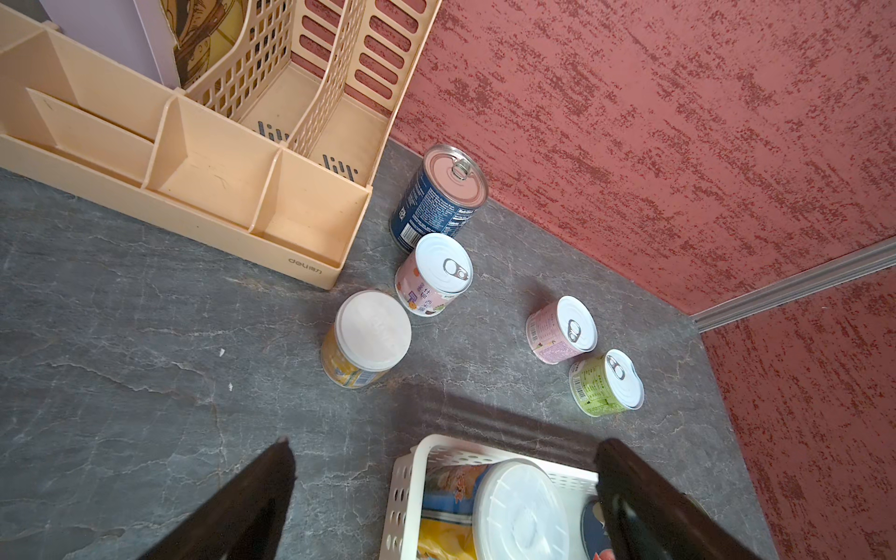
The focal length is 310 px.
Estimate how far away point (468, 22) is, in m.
0.406
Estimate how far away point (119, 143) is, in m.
0.250
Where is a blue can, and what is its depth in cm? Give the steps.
Position in the image: (446, 193)
Opposite edges: (396, 241), (472, 160)
Size in pixels = sqrt((472 - 396)^2 + (241 - 160)^2) = 111 px
Physical size: about 13.3 cm
Depth = focal length * physical size / size in pixels = 310 * 13.3 / 111 = 37.1 cm
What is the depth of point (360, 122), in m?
0.483
